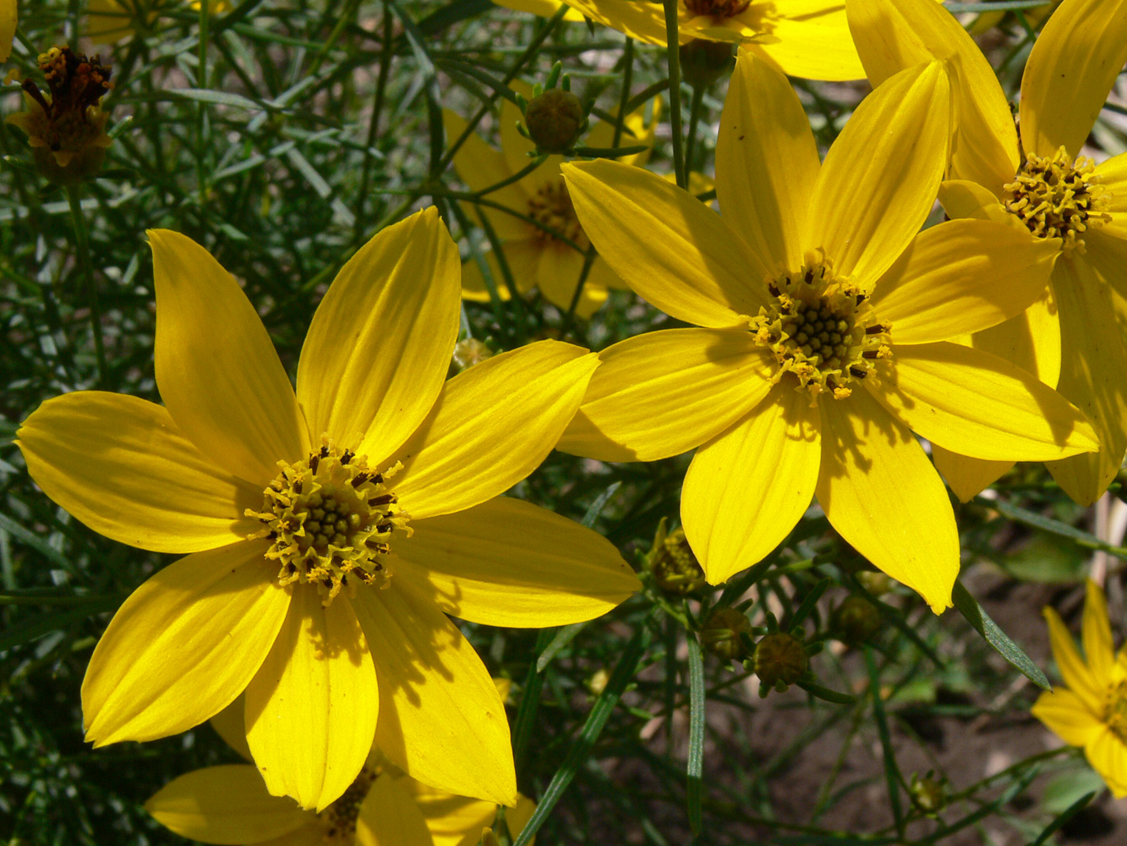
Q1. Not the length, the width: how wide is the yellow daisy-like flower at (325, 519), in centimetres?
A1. 5.1cm.

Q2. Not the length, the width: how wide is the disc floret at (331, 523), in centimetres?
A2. 1.2cm.

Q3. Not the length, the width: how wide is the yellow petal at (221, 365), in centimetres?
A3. 1.0cm.

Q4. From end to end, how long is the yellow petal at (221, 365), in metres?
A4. 0.022m.

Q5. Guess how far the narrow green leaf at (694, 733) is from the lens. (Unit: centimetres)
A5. 13.2cm.

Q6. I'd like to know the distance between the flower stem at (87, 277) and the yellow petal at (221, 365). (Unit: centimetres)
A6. 1.6cm.

